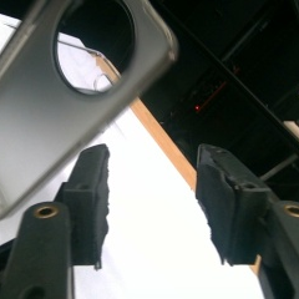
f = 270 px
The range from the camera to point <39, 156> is 17 cm.
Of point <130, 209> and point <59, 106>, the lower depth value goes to point <59, 106>.
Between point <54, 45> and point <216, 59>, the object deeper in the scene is point <216, 59>.
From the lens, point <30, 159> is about 17 cm away.
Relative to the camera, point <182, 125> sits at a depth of 207 cm.
